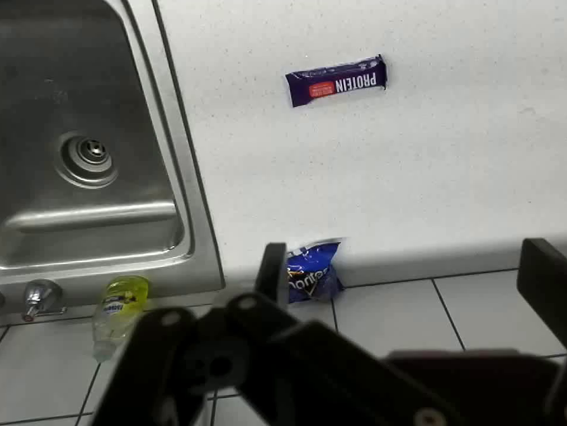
how far is the blue chip bag at (315, 274) from the spot at pixel (106, 142) in real life
I need it in millimeters. A rough figure will do. Spell it out. four hundred forty-one millimetres
nearer the camera? the blue chip bag at (315, 274) or the purple snack at (336, 81) the purple snack
Of the two, the white counter at (472, 130) and the sink at (18, 136), which is closest to the camera? the white counter
I need to know which of the spot at pixel (41, 316) and the tiled wall at (395, 320) is farther from the camera. the spot at pixel (41, 316)
